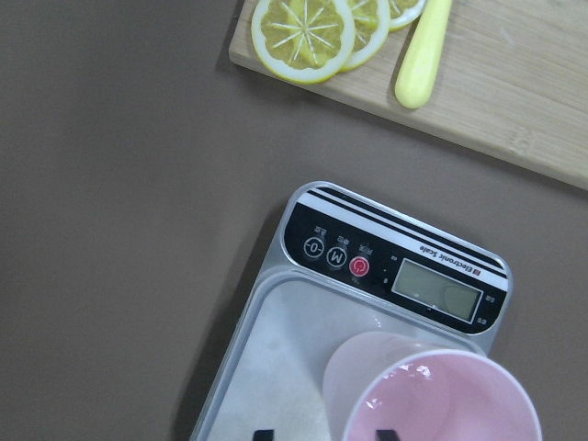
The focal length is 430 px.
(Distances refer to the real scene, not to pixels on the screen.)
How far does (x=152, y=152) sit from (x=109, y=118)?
3.1 cm

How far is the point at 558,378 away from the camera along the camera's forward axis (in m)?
0.289

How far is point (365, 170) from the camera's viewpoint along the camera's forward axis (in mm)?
272

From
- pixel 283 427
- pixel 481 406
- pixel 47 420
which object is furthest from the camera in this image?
pixel 47 420

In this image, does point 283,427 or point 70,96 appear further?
point 70,96

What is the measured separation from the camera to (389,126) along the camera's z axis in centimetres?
27.4

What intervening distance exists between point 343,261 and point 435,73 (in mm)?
124

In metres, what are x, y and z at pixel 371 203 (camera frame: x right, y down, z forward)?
(0.045, -0.012, 0.252)

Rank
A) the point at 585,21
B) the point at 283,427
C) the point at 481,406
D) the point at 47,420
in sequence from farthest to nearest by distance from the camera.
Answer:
the point at 585,21
the point at 47,420
the point at 283,427
the point at 481,406

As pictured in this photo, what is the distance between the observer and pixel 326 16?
243 millimetres

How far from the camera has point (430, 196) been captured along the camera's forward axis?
0.277 meters

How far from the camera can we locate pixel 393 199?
27.4 cm

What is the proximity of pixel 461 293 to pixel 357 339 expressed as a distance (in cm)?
8.0

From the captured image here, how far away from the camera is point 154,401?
25.8 cm

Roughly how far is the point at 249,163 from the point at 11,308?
0.536ft

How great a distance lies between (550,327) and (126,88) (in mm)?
314

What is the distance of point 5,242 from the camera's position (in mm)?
248

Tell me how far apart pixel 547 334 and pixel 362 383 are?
19.4cm

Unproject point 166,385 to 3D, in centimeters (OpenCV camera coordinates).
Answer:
(-7.7, 9.8, 25.9)

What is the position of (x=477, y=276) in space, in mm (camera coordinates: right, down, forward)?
(111, 32, 259)

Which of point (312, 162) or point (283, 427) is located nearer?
point (283, 427)

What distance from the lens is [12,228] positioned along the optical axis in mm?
248

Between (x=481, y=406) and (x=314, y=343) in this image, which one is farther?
(x=314, y=343)
